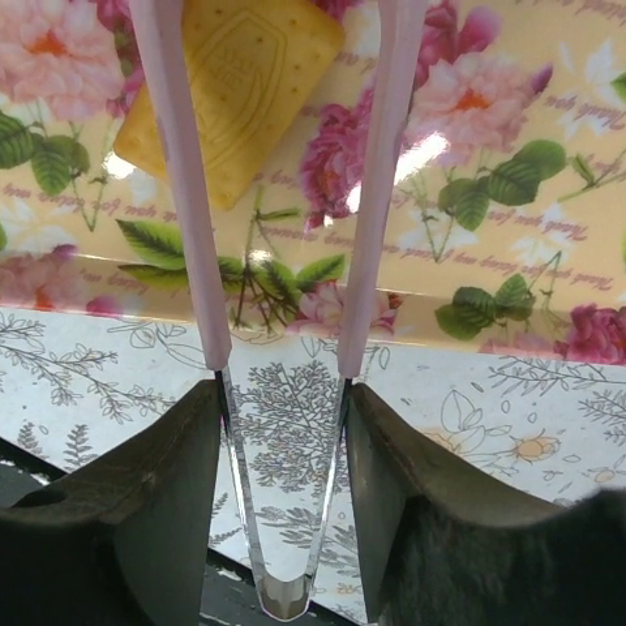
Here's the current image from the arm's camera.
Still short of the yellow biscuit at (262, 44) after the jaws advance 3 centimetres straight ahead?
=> yes
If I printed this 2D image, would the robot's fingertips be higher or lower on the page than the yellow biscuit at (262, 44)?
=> lower
